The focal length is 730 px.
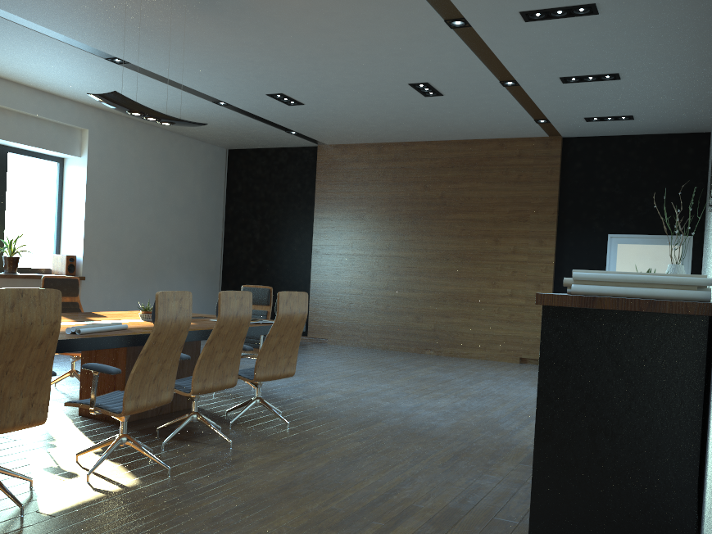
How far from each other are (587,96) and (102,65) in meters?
6.08

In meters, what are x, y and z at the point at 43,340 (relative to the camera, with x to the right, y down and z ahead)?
(-1.58, 0.37, 3.61)

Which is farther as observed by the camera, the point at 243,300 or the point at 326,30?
the point at 326,30

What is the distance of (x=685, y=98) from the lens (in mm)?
9271

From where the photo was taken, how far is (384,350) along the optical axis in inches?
510

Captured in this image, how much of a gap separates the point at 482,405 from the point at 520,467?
8.23ft

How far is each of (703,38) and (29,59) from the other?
7509mm

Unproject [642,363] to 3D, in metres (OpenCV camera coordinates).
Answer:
(1.29, 0.44, 3.30)

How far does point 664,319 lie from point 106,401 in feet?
10.3

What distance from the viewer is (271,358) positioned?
5.86m

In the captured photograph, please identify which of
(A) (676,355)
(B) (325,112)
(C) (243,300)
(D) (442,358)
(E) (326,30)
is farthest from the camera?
(D) (442,358)

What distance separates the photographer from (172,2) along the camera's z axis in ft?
22.2

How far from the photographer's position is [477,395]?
323 inches

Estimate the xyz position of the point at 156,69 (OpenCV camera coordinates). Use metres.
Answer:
(-2.47, -2.45, 9.03)

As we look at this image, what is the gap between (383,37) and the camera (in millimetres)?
7469

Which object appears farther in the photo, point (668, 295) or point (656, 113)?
point (656, 113)

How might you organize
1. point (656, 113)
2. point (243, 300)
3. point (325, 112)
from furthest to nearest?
1. point (325, 112)
2. point (656, 113)
3. point (243, 300)

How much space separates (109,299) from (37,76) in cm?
376

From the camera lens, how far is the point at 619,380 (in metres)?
3.34

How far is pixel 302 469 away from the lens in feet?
15.2

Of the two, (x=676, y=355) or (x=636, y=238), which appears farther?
(x=636, y=238)

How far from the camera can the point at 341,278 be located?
13386 millimetres

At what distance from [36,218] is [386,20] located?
6.79 m
